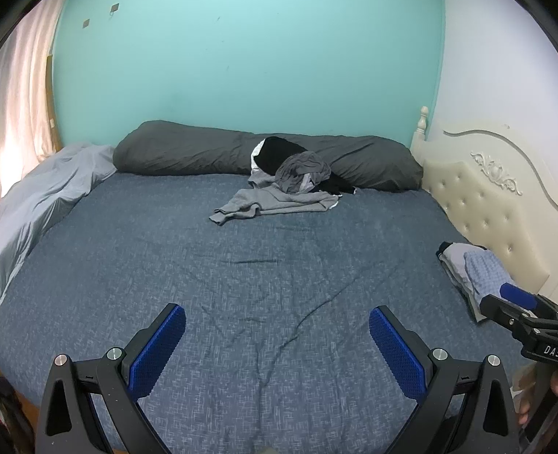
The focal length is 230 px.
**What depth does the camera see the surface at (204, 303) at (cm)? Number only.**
51.6

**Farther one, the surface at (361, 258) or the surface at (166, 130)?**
surface at (166, 130)

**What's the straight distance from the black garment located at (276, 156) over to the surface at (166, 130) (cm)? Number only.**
63.9

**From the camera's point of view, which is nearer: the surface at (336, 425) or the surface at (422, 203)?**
surface at (336, 425)

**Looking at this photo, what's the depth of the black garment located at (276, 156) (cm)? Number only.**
106.6

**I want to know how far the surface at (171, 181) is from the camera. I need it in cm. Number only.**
101.2

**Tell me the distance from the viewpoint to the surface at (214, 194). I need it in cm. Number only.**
96.2

